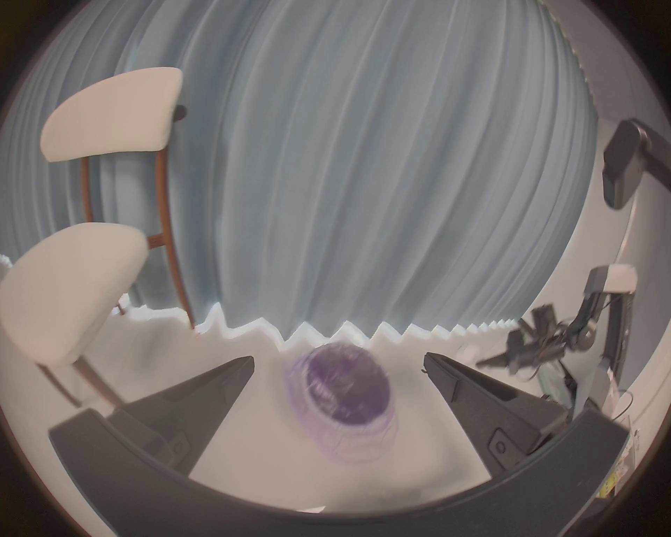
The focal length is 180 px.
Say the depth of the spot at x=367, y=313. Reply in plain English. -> Looks like 76.6 centimeters.
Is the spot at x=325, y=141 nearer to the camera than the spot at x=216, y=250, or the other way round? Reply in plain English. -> the spot at x=325, y=141
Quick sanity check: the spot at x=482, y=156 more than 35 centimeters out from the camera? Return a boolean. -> True
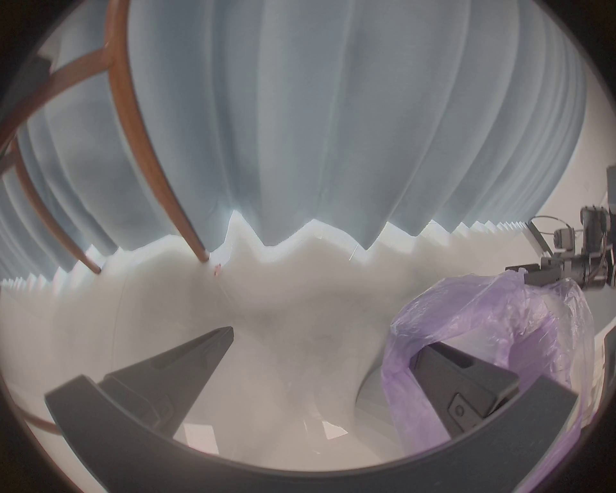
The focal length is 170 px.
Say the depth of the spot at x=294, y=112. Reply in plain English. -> Looks like 17.7 centimeters.
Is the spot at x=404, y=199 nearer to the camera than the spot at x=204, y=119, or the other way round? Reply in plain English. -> the spot at x=204, y=119
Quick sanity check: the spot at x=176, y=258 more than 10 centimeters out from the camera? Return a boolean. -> True
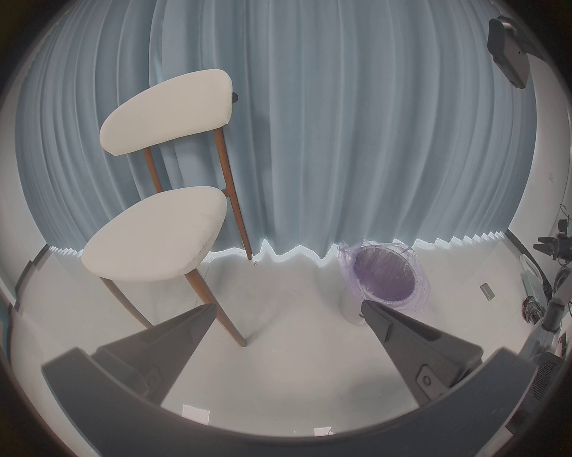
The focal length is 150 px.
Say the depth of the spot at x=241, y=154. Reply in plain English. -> Looks like 50.7 centimeters.
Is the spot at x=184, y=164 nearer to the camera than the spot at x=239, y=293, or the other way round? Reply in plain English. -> the spot at x=184, y=164
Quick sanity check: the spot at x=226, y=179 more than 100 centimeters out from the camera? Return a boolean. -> False
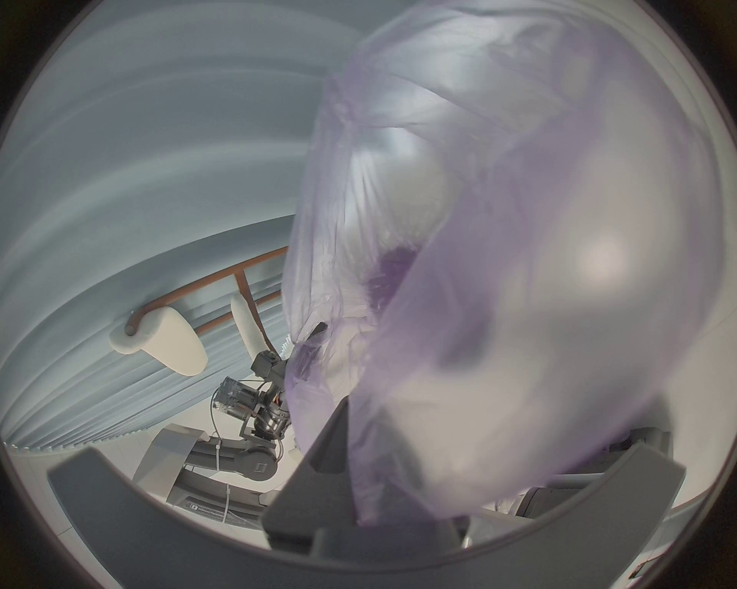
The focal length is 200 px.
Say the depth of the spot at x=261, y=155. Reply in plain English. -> Looks like 34.4 centimeters.
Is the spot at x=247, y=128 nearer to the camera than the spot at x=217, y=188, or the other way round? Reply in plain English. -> the spot at x=247, y=128
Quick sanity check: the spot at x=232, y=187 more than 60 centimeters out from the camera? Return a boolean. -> False
